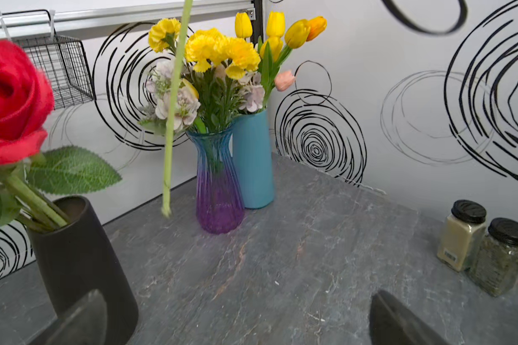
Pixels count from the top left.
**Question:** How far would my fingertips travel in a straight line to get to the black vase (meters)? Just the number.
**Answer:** 0.320

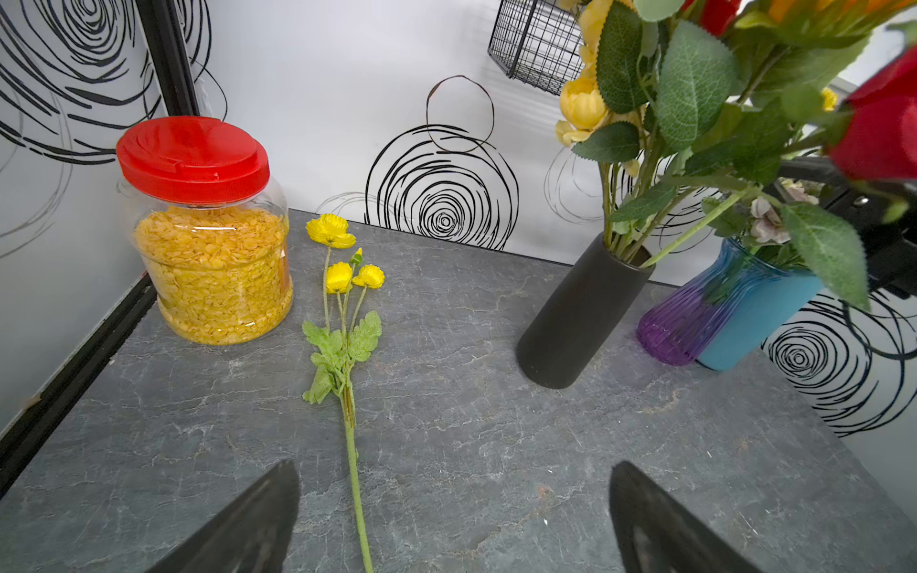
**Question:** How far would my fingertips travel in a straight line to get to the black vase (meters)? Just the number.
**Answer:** 0.327

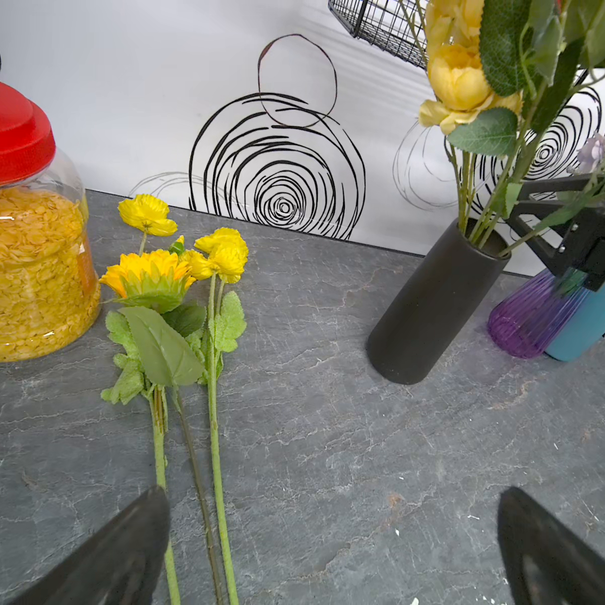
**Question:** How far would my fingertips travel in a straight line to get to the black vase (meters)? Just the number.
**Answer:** 0.308

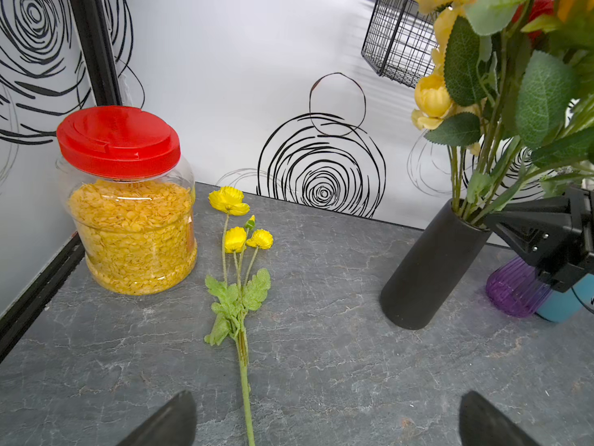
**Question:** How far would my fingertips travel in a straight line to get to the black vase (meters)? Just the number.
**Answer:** 0.343

